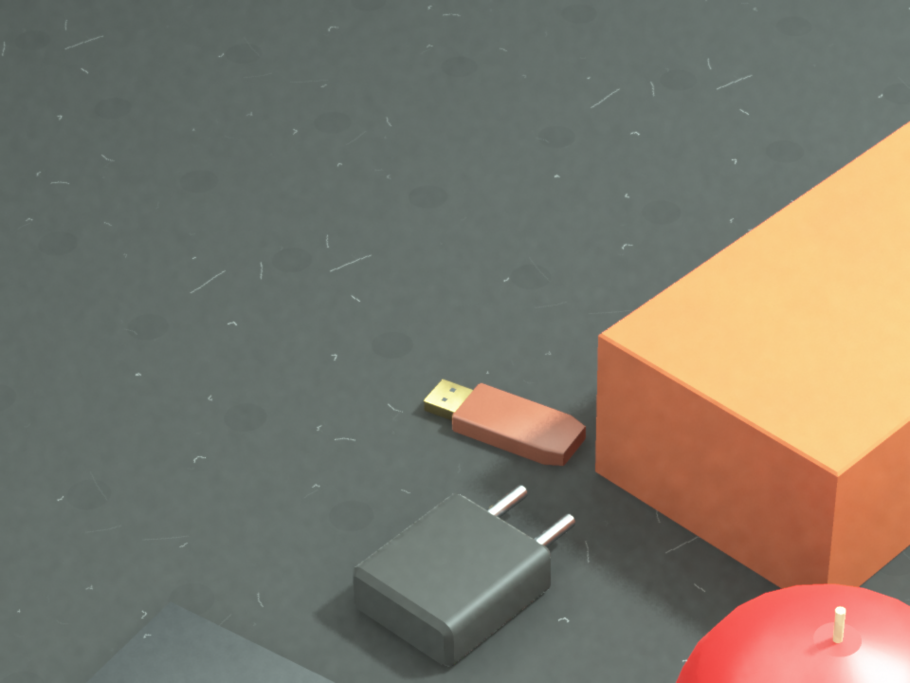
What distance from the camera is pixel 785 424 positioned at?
0.767 meters

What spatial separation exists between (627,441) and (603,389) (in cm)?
1.8

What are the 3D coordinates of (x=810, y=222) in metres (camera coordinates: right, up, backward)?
(0.110, 0.037, -0.840)

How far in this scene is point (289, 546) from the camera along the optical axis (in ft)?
2.667

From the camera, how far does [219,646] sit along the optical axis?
77.5 cm

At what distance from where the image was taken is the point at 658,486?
0.815 meters

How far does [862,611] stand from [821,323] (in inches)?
5.51

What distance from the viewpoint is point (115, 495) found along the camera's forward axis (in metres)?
0.832

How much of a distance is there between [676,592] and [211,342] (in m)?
0.186

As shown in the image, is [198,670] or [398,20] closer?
[198,670]

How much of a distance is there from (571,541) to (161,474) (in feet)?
0.425

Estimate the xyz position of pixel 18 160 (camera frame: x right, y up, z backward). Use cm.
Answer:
(-15.6, 6.5, -96.8)

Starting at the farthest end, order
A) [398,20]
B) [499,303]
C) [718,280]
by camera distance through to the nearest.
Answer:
[398,20], [499,303], [718,280]

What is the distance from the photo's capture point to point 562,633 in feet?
2.570

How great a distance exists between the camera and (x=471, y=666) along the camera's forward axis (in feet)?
2.539

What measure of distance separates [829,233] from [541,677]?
0.559ft

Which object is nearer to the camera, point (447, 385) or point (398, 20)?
point (447, 385)

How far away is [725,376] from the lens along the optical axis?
0.784 metres

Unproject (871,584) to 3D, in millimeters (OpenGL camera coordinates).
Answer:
(122, -71, -796)

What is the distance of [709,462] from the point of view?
0.791m

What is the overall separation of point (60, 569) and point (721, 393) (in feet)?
0.667

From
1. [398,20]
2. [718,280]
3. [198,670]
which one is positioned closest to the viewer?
[198,670]

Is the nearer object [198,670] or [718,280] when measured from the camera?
[198,670]
